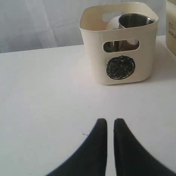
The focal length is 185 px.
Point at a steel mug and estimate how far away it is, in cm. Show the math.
Position in the image: (133, 20)
Endpoints: (118, 21), (150, 18)
Size in the image = sqrt((150 - 118)^2 + (21 - 18)^2) = 32 px
Actual size ≈ 7.7 cm
Depth = focal length * actual size / size in the image = 185 * 7.7 / 32 = 44.5 cm
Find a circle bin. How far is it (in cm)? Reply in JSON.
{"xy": [118, 45], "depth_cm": 43.7}
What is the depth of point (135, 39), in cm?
37.7
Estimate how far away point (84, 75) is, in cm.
52.8
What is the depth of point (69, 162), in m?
0.07
